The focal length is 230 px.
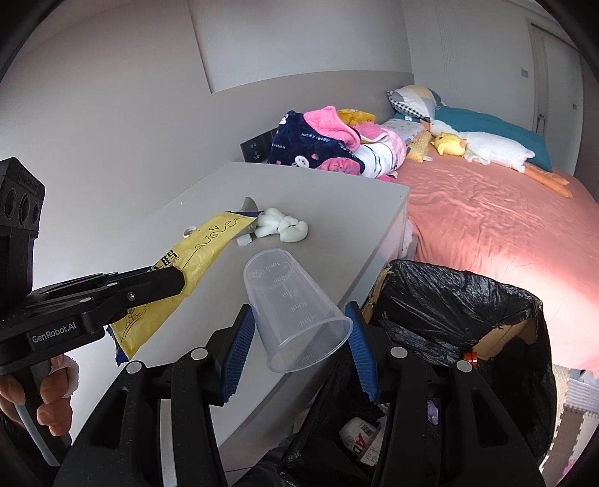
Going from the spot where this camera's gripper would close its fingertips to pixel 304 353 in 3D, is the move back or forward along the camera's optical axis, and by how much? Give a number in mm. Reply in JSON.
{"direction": "back", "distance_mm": 20}

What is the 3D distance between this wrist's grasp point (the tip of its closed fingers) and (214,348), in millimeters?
60

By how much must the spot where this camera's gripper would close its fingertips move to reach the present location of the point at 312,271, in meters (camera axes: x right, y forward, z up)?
(0.013, 0.130, 0.015)

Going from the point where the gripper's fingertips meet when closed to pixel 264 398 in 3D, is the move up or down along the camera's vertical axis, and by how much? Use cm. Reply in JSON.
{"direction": "down", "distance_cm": 8.7}

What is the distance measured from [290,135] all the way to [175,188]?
0.35 m

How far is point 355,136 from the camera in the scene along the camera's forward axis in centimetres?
55.7

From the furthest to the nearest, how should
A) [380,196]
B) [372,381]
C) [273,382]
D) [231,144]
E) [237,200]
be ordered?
[231,144]
[237,200]
[380,196]
[273,382]
[372,381]

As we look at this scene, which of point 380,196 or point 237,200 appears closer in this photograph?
point 380,196

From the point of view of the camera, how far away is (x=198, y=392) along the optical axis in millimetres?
56

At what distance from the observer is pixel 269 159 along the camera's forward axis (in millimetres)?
682

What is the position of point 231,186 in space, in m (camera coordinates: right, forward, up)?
(-0.150, 0.476, 0.145)

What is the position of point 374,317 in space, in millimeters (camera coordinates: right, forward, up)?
(144, 418, -127)

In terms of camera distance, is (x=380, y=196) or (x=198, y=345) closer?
(x=198, y=345)

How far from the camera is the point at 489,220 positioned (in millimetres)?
647

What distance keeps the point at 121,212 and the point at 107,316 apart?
475mm

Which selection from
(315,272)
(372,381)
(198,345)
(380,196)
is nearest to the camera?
(372,381)

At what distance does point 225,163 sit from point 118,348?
596 millimetres

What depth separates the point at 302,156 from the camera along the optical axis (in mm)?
593

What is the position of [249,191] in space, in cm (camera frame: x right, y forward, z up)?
(-10.1, 43.7, 11.9)

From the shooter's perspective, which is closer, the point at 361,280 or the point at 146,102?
the point at 361,280

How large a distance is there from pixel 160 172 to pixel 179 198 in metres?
0.09

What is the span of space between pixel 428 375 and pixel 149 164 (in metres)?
0.59

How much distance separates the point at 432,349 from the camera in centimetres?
39.5

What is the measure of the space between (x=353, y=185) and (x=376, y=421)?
43.1cm

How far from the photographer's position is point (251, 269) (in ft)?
0.42

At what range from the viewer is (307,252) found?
0.28 m

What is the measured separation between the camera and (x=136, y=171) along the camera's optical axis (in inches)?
15.92
